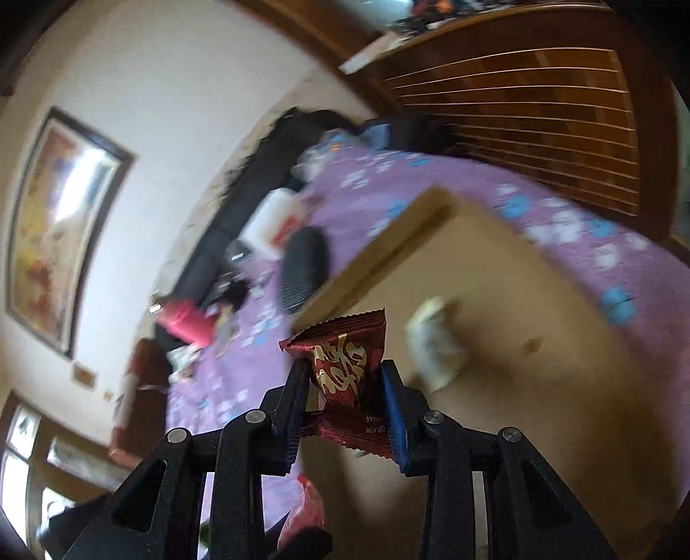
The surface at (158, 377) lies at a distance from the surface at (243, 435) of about 189.3 cm.
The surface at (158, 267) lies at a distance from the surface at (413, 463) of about 193.0 cm.
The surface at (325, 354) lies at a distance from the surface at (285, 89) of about 174.6 cm.
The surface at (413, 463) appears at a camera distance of 6.6 cm.
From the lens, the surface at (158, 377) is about 143.1 cm away.
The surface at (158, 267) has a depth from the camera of 149.2 cm.
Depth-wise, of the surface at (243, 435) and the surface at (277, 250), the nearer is the surface at (243, 435).
